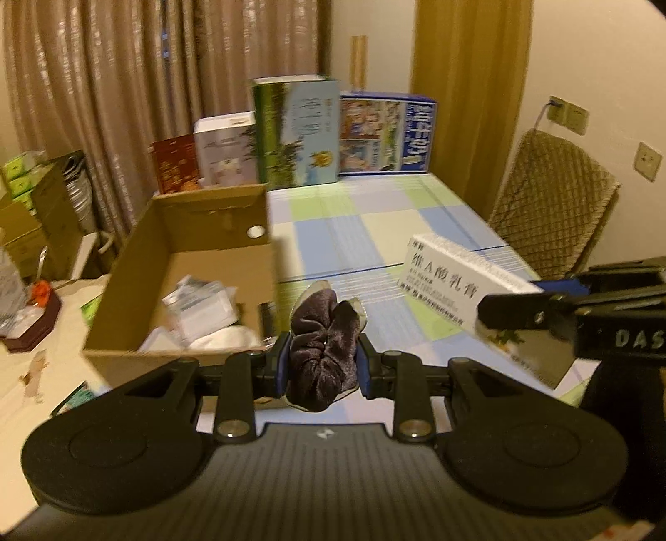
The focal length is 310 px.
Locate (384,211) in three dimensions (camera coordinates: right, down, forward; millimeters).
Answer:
(136, -122, 707)

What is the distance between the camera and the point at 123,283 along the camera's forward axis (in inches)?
14.25

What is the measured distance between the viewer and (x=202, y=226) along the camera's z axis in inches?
21.40

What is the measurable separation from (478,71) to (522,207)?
1.671 feet

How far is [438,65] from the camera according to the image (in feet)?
2.51

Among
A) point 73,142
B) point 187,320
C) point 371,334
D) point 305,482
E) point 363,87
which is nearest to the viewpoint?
point 305,482

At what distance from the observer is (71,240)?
103.2cm

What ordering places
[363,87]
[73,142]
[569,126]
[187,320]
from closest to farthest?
[187,320]
[569,126]
[363,87]
[73,142]

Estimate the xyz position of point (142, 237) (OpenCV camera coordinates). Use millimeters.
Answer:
(-294, -43, 438)

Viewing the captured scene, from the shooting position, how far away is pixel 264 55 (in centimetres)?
127.1

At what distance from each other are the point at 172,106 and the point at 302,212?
1.15 metres

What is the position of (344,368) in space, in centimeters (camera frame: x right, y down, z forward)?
(0.8, 4.6, 13.1)

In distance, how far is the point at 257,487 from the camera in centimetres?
4.3

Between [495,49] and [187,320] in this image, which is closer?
[187,320]

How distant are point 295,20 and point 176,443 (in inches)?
67.83

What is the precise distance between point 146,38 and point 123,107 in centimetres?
38.5

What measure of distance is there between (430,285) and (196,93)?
1.56m

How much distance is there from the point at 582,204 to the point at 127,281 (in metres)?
1.15

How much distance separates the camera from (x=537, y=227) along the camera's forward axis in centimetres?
91.5

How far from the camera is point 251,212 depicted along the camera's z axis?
1.780 ft

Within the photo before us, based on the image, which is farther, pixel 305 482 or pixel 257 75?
pixel 257 75

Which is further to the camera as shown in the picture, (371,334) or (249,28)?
(249,28)

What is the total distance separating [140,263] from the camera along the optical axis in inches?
16.56
